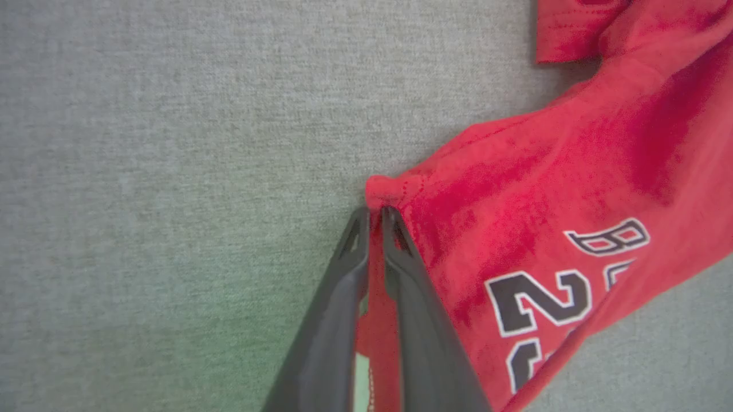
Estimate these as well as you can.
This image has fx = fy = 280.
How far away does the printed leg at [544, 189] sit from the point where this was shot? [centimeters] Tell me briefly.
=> 11.7 cm from the camera.
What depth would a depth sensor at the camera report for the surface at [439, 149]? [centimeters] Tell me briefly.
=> Depth: 11.1 cm.
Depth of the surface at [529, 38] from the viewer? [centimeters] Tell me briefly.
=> Somewhere near 12.1 cm.
